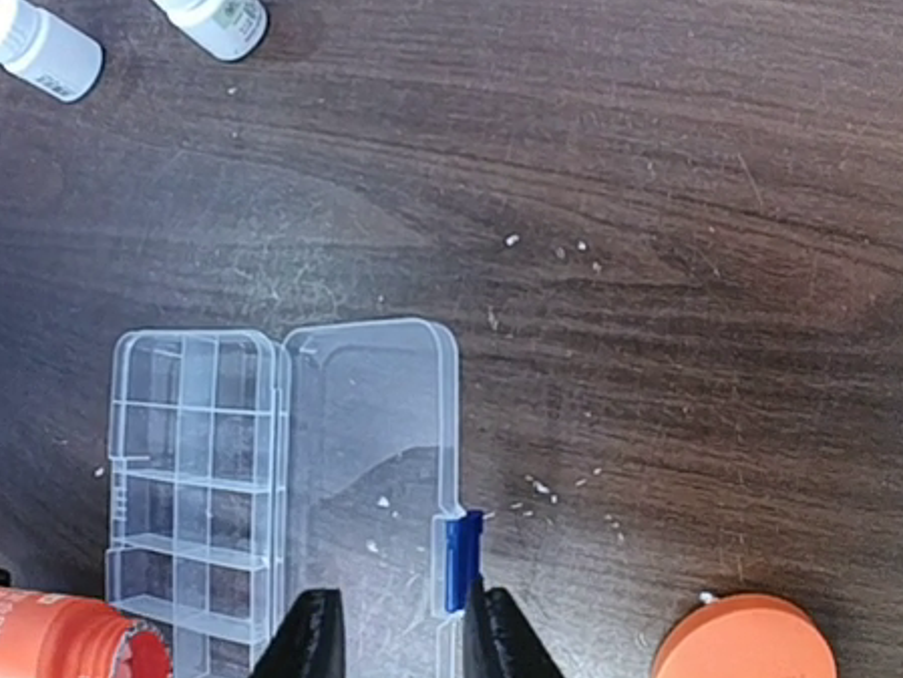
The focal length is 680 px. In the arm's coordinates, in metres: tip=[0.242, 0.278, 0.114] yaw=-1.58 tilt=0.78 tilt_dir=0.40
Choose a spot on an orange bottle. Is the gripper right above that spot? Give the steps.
Orange bottle: pixel (17, 664)
Spot straight below the gripper: (533, 533)
Error right in the image ~ -0.124 m
Error up in the image ~ -0.041 m
Image right, in the arm's axes = (cos(yaw), sin(yaw)) = (cos(-1.58), sin(-1.58)) = (-0.009, -1.000)
Image up, in the arm's axes = (-sin(yaw), cos(yaw)) = (1.000, -0.009)
Move = error right * image right + error up * image up = -0.124 * (-0.009, -1.000) + (-0.041) * (1.000, -0.009) = (-0.040, 0.124) m
Target = tip + move = (0.242, 0.278) + (-0.040, 0.124) = (0.202, 0.402) m
Length of the move = sqrt((-0.040)**2 + 0.124**2) = 0.130 m
Lined up (within 0.02 m)? 0.130 >= 0.02, so no
